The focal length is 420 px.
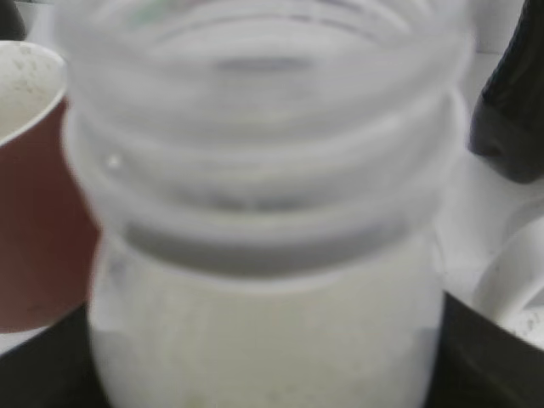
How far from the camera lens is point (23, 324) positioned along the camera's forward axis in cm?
14.9

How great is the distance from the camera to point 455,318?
8.2cm

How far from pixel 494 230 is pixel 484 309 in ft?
0.25

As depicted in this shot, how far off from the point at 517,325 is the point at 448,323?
69mm

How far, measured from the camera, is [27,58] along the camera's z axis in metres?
0.16

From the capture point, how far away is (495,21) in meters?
0.29

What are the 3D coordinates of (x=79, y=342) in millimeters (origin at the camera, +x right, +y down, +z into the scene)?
(-34, 27, 75)

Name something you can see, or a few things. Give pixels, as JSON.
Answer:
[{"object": "milk", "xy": [264, 323]}]

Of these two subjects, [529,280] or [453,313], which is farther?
[529,280]

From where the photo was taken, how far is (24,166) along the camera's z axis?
0.393ft

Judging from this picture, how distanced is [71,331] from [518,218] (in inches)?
7.47

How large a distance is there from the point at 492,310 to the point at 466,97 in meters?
0.18

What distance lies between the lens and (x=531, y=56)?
0.18 m

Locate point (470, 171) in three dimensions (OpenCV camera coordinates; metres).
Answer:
(0.101, -0.009, 0.215)

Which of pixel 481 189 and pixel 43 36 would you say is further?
pixel 43 36

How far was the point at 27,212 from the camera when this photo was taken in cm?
12.5

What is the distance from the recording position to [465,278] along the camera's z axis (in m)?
0.17

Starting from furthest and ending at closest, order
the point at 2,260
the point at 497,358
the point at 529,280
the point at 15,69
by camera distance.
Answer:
the point at 15,69
the point at 2,260
the point at 529,280
the point at 497,358
